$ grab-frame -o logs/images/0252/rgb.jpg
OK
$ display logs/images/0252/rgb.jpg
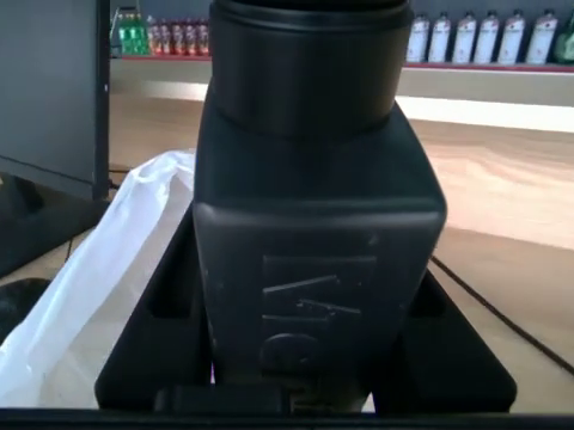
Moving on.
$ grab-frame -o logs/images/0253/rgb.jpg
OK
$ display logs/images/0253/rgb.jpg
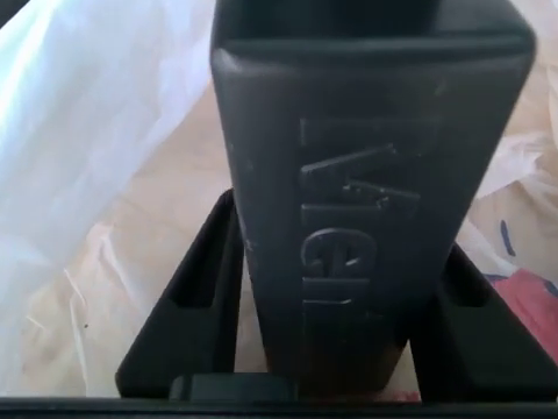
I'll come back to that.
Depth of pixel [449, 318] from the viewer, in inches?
It's about 3.0 inches away.
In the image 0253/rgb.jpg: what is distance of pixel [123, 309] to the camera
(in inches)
Its depth is about 4.1 inches.
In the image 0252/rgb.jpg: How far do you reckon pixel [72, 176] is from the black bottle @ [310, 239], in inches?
They're about 13.1 inches apart.
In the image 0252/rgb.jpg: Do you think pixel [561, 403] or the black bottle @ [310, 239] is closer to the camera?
The black bottle @ [310, 239] is closer to the camera.
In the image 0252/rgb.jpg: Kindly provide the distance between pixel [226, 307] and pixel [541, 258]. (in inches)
~17.5 inches
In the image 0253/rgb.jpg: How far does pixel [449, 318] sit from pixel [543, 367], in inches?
Close to 0.7 inches.
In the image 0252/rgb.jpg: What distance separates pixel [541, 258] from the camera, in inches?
Close to 16.5 inches.
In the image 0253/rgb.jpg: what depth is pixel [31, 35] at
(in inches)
Roughly 3.1 inches from the viewpoint.
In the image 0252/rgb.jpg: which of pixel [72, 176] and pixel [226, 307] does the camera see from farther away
I think pixel [72, 176].
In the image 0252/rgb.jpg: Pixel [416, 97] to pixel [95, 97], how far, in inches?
About 10.2 inches, straight-line.
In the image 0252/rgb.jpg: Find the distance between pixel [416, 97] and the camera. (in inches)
13.1 inches, roughly.
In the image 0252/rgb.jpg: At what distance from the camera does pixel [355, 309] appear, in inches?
The depth is 2.6 inches.
